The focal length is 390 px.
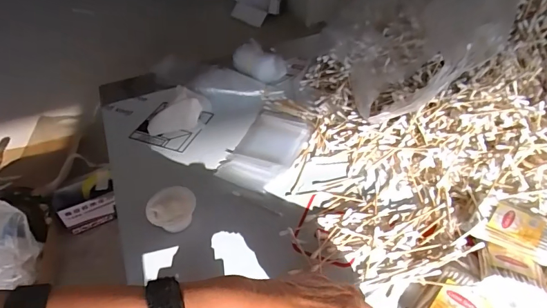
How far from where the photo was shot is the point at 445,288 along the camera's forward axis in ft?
1.208

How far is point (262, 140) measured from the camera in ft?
1.748

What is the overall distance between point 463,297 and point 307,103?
33.5 cm

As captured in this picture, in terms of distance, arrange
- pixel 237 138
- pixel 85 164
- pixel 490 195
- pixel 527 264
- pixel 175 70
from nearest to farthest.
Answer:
pixel 527 264, pixel 490 195, pixel 237 138, pixel 175 70, pixel 85 164

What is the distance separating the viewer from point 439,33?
0.543m

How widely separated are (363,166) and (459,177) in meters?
0.111

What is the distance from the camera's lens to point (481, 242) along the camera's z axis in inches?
15.53

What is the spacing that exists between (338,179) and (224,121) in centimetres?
19.8

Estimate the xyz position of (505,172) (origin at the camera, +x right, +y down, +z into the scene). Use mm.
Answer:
(264, 21, 443)

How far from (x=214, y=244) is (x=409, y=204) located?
0.230 metres

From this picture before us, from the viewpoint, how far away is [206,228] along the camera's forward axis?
449 mm

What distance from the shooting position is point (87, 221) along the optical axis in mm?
968

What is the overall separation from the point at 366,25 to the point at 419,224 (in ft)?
1.147

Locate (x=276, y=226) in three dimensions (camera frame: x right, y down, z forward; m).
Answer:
(0.004, 0.083, 0.446)

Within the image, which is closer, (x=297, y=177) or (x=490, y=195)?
(x=490, y=195)

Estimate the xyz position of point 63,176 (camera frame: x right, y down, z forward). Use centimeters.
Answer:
(-54.5, 5.8, 101.5)

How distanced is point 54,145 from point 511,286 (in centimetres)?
127.4

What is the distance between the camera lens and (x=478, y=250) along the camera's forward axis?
1.289ft

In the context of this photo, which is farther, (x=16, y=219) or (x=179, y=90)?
(x=16, y=219)

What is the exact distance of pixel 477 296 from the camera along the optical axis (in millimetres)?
362

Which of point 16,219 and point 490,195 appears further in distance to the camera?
point 16,219

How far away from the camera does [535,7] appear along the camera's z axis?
0.575m

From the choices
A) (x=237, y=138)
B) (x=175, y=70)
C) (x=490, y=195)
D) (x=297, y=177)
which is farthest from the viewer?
(x=175, y=70)
